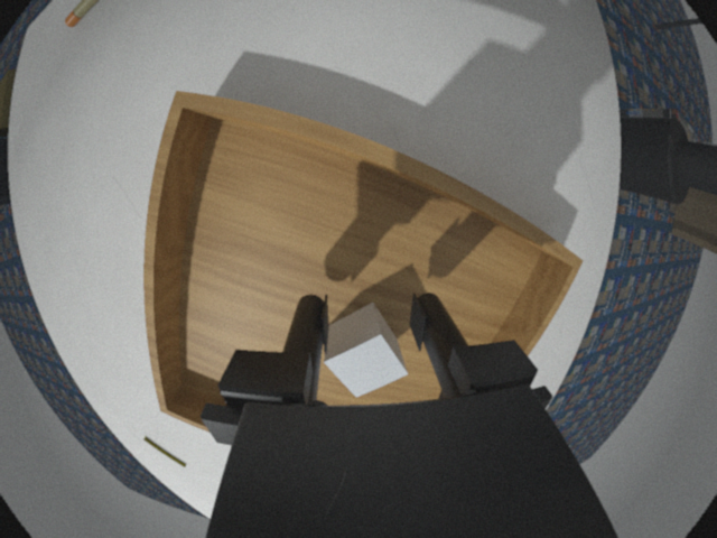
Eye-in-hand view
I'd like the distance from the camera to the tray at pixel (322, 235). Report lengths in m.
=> Roughly 0.126 m
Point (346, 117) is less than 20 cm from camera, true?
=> Yes
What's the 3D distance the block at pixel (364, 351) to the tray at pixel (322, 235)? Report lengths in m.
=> Roughly 0.058 m
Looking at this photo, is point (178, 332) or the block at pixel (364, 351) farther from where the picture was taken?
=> Point (178, 332)
